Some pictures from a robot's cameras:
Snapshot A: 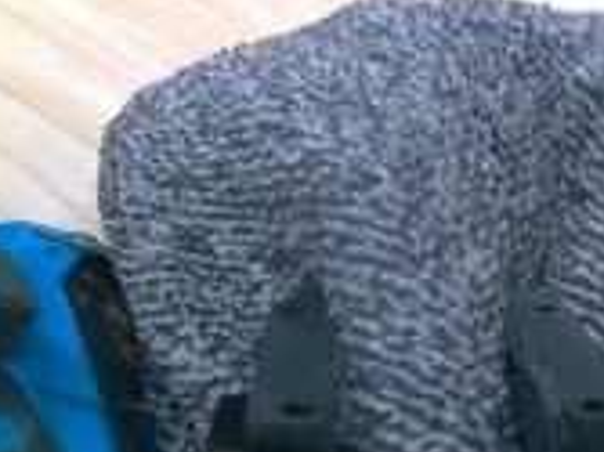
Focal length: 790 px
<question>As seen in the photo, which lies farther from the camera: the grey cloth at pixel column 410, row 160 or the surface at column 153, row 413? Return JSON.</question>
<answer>{"estimate": "surface at column 153, row 413"}</answer>
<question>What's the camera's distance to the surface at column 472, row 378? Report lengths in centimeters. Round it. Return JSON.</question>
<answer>{"estimate_cm": 7}</answer>
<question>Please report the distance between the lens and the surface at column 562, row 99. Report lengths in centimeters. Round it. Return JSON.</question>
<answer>{"estimate_cm": 10}</answer>
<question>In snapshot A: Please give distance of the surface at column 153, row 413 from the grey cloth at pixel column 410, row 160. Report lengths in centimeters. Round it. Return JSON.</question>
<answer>{"estimate_cm": 5}</answer>
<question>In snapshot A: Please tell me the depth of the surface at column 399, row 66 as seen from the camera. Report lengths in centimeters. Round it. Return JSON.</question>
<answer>{"estimate_cm": 10}</answer>
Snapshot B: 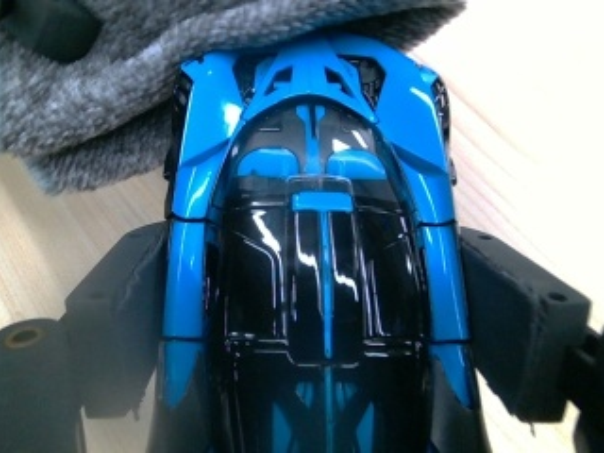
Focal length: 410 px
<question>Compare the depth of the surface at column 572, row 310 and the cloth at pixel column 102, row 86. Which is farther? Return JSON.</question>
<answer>{"estimate": "cloth at pixel column 102, row 86"}</answer>
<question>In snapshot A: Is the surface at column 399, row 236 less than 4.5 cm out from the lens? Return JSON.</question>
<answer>{"estimate": false}</answer>
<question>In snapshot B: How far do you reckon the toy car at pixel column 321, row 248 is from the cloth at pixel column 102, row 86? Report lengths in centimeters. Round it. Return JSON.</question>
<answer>{"estimate_cm": 7}</answer>
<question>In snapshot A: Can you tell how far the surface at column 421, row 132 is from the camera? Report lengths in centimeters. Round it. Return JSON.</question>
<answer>{"estimate_cm": 9}</answer>
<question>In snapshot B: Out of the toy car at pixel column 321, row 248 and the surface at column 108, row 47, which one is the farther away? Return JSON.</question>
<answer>{"estimate": "surface at column 108, row 47"}</answer>
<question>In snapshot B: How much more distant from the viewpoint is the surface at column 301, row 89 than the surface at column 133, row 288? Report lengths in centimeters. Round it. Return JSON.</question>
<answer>{"estimate_cm": 2}</answer>
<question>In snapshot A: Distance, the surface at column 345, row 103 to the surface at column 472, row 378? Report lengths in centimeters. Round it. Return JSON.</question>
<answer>{"estimate_cm": 4}</answer>
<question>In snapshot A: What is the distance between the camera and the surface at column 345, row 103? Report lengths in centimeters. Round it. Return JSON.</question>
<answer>{"estimate_cm": 9}</answer>
